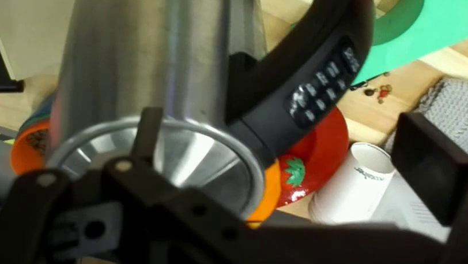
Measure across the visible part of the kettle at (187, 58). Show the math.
Actual size ≈ 16.5 cm
Opposite edges: (69, 31), (342, 94)
Size in pixels = √((342 - 69)² + (94 - 31)²) = 280 px
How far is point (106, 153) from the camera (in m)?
0.20
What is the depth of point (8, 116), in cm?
49.6
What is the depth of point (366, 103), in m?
0.49
